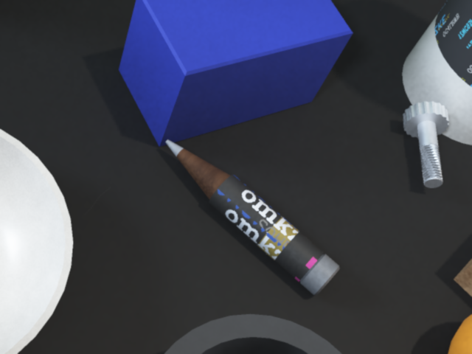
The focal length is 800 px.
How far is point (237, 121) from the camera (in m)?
0.413
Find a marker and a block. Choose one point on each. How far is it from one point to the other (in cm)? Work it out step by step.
Marker: at (260, 223), depth ≈ 37.0 cm
Block: at (226, 60), depth ≈ 35.7 cm
Difference across the image ≈ 7.5 cm
Depth difference = 37.0 − 35.7 = 1.3 cm
Straight-line distance = √(difference across the image² + depth difference²) = √(7.5² + 1.3²) = 7.6 cm
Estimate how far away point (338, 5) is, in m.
0.483
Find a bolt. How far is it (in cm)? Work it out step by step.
Position in the image: (426, 130)
Edge pixels: (423, 102), (435, 187)
Span in pixels = √((435 − 423)² + (187 − 102)²) = 86 px
Actual span ≈ 4.7 cm
Distance = focal length × actual span ÷ span in pixels = 800 × 4.7 ÷ 86 = 43.7 cm
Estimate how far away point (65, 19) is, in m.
0.421
